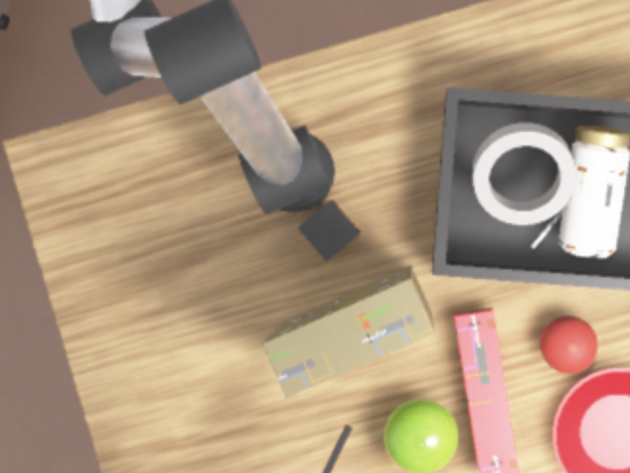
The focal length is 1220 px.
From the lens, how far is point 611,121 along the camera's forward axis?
1.343 meters

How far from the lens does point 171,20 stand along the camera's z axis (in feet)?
3.345

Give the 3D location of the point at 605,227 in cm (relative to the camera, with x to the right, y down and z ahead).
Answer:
(30.8, -0.9, 127.5)

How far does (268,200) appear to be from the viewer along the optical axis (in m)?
1.255

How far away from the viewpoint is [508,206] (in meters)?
1.284

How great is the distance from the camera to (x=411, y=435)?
4.278 feet

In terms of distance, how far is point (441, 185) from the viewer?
1290 mm

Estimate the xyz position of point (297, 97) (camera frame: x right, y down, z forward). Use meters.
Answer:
(-0.019, -0.155, 1.373)

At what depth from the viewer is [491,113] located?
4.441 feet

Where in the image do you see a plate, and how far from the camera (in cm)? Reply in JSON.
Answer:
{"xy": [621, 435], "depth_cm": 135.4}

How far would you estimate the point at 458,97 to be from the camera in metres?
1.285
